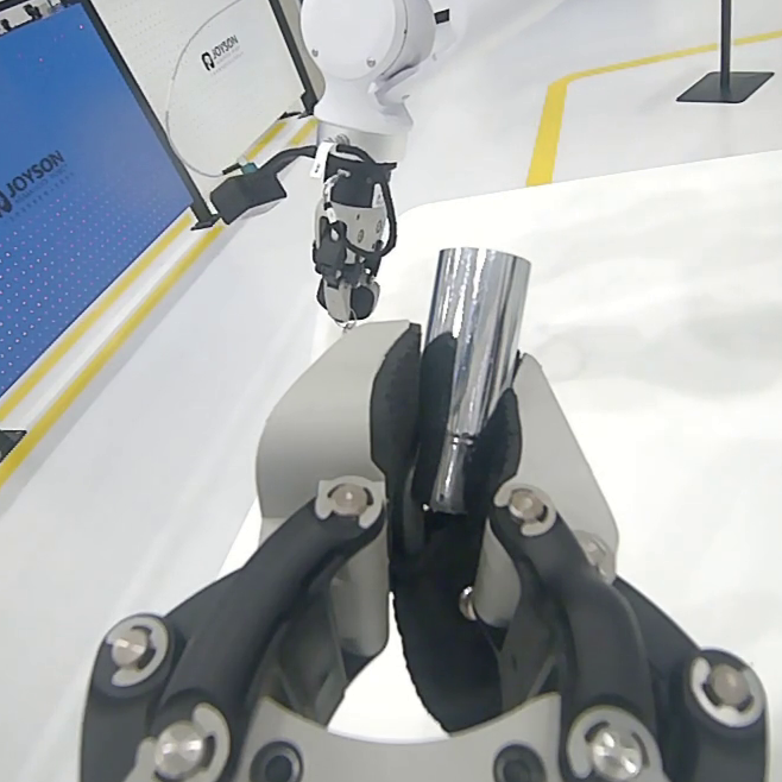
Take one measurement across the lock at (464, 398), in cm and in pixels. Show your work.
Real span ~ 5.3 cm
Endpoints: (448, 512), (485, 250)
Span in the image = sqrt((485 - 448)**2 + (512 - 250)**2) = 265 px
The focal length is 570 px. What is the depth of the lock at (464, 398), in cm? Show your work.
Depth = focal length * real span / span in the image = 570 * 5.3 / 265 = 11.4 cm
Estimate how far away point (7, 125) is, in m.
2.006
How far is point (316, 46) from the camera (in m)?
0.399
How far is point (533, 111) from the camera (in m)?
2.724
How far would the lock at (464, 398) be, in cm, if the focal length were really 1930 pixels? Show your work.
Depth = focal length * real span / span in the image = 1930 * 5.3 / 265 = 38.6 cm
